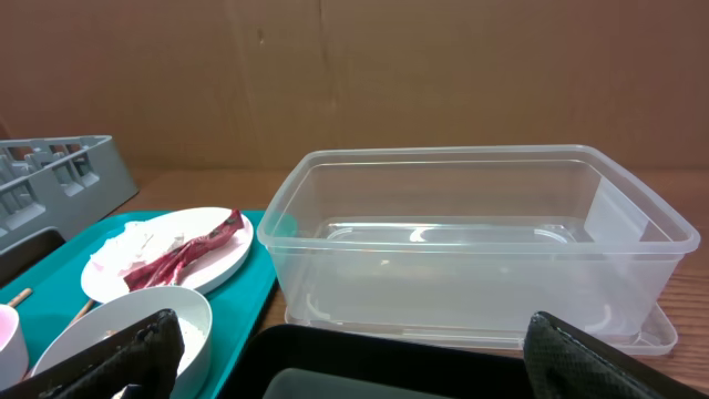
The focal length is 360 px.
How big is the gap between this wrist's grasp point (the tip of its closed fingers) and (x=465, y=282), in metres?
0.20

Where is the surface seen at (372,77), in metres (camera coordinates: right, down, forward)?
(0.033, -0.189, 0.561)

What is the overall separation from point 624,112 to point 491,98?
0.621 ft

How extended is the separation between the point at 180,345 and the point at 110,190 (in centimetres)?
58.5

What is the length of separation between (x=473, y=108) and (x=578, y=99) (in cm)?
14.8

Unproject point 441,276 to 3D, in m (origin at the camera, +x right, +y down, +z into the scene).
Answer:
(0.067, 0.059, 0.269)

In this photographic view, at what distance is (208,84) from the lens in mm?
619

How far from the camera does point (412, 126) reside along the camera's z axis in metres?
0.59

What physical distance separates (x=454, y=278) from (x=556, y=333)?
192mm

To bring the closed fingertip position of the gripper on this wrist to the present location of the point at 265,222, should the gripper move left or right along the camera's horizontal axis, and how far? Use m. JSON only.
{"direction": "left", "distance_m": 0.071}

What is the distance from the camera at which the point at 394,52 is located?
1.764ft

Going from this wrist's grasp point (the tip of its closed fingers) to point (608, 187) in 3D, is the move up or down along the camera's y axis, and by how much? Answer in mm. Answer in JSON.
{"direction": "up", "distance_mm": 45}

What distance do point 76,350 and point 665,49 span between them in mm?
733

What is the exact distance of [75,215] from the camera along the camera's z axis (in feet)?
1.67

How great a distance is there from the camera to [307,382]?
277mm

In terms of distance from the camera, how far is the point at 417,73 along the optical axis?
54.7 centimetres

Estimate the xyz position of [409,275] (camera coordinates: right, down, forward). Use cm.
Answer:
(4.4, 5.8, 27.2)

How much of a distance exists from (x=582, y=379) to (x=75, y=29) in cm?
82.4

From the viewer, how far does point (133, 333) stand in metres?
0.08

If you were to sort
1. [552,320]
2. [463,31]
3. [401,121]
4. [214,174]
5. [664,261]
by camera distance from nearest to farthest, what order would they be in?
[552,320], [664,261], [463,31], [401,121], [214,174]

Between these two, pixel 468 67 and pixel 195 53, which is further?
pixel 195 53

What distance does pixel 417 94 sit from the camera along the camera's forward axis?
22.13 inches

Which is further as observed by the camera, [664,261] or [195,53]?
[195,53]

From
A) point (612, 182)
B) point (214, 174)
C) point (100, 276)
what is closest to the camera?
point (612, 182)

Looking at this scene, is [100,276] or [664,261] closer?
[664,261]

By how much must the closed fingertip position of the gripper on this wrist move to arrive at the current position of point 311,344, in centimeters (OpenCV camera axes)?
(-3.0, 7.7, 18.1)

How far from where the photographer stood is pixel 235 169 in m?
0.69
